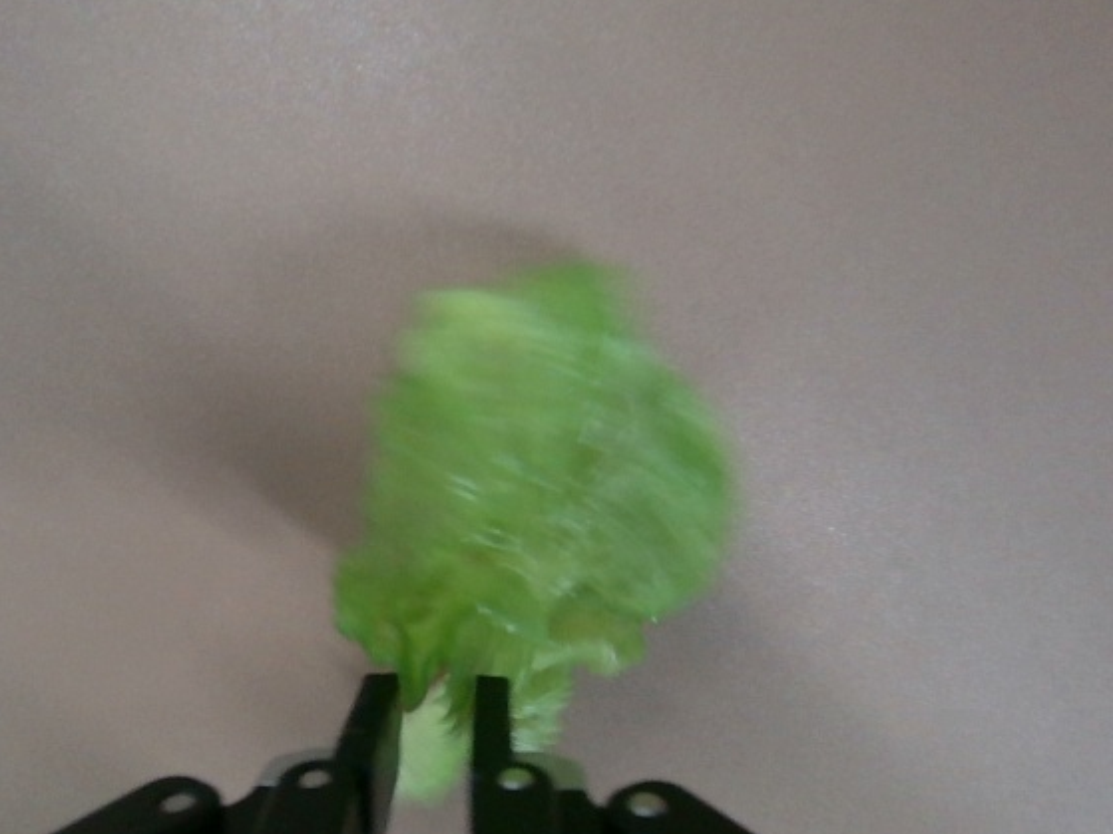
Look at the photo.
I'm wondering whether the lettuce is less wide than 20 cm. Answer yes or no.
yes
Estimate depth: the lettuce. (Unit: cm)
17.5 cm
